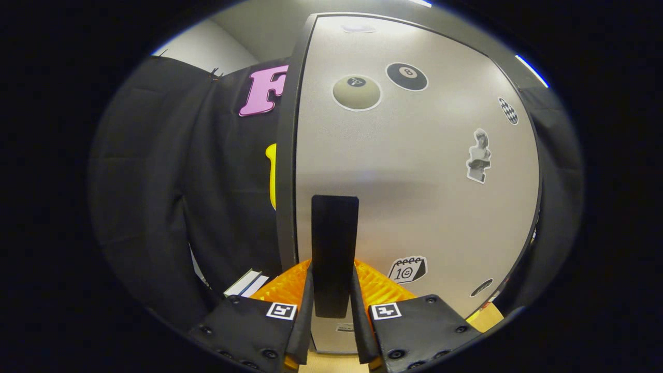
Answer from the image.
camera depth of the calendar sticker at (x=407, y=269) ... 0.142 metres.
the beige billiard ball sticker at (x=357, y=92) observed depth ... 0.127 metres.
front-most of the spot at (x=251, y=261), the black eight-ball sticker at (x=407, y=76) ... The black eight-ball sticker at (x=407, y=76).
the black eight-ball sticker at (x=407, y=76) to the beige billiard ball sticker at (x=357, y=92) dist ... 0.060 metres.
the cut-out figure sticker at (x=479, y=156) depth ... 0.120 metres.
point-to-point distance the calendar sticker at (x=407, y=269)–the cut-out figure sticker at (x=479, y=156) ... 0.149 metres.
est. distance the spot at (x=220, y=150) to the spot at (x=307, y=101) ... 0.647 metres.
